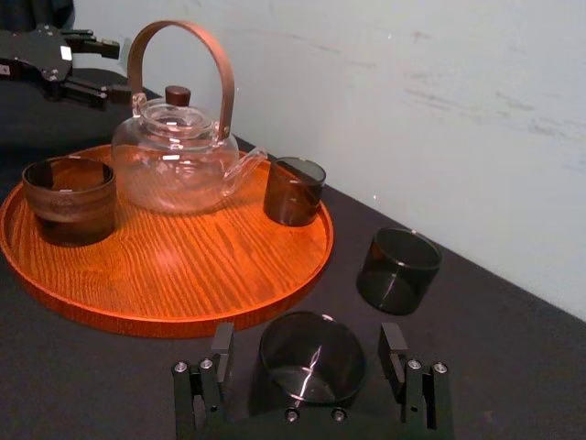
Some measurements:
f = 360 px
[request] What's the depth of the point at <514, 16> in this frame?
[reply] 354mm, roughly.
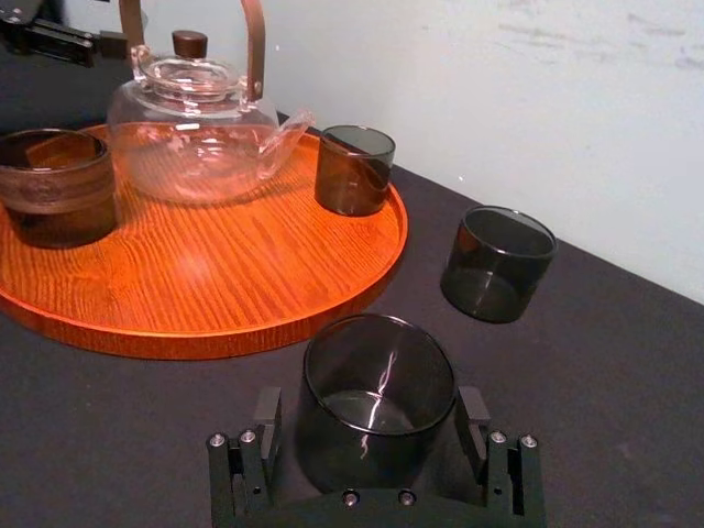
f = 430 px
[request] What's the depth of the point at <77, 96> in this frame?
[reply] 529mm, roughly.
